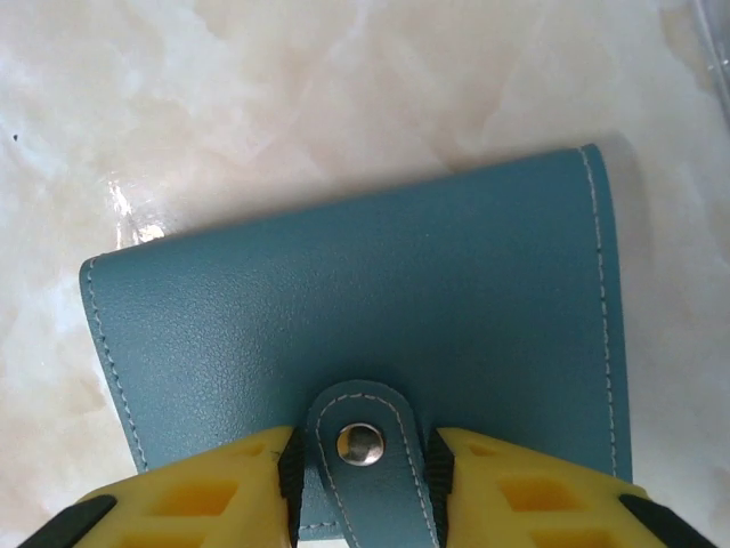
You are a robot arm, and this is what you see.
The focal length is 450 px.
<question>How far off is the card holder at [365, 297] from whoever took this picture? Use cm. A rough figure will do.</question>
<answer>It's about 9 centimetres away.</answer>
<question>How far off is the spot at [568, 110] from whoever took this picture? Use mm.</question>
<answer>I'd estimate 86 millimetres.</answer>
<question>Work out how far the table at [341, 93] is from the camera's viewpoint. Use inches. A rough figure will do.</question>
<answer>The table at [341, 93] sits about 4 inches away.</answer>
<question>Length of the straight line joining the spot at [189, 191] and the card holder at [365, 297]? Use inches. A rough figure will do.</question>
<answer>Approximately 2 inches.</answer>
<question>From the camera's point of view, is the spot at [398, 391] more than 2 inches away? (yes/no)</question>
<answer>yes</answer>
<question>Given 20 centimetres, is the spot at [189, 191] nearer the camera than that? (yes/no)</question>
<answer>yes</answer>
